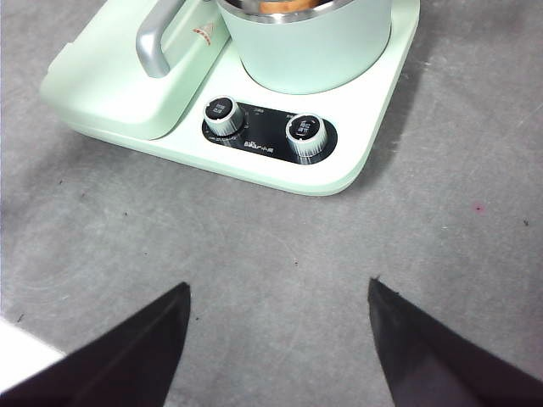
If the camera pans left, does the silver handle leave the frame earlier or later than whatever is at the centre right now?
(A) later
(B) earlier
A
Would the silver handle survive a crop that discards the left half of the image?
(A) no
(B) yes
A
